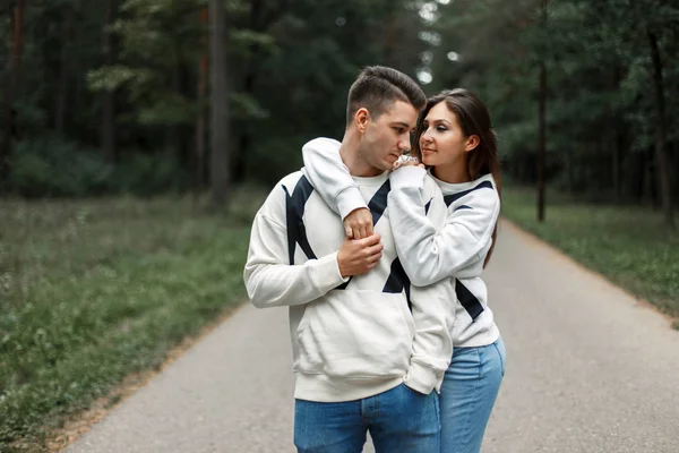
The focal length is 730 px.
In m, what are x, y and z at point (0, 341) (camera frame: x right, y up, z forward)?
(-3.08, -1.04, 6.65)

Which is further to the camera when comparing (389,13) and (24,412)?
(389,13)

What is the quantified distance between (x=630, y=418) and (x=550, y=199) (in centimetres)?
3220

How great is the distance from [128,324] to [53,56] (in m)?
28.5

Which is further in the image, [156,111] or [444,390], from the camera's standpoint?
[156,111]

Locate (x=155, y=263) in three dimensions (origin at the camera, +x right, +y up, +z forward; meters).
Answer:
(-3.07, -0.61, 12.21)

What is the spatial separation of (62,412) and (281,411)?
1.55m

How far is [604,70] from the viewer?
89.8 feet

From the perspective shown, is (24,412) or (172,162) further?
(172,162)

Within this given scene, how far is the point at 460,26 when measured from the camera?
108 ft

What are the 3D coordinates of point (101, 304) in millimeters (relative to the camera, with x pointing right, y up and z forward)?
(-2831, -921, 8695)

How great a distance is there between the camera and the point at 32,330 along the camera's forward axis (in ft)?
23.7

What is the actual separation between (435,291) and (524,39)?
59.4 feet

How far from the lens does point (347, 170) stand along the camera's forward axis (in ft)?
7.30

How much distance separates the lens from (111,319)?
27.2 feet

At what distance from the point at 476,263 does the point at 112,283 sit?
8.69 meters

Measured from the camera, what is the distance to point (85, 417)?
5.21 metres

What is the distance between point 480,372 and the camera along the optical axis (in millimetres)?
2395

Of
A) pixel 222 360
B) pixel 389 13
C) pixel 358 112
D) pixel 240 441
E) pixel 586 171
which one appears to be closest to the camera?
pixel 358 112

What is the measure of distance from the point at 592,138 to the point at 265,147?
51.1 ft

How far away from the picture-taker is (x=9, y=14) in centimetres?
1197

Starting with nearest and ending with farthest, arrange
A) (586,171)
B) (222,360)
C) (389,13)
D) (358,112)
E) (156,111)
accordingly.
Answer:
(358,112) < (222,360) < (156,111) < (389,13) < (586,171)

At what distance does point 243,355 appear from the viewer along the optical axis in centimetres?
707
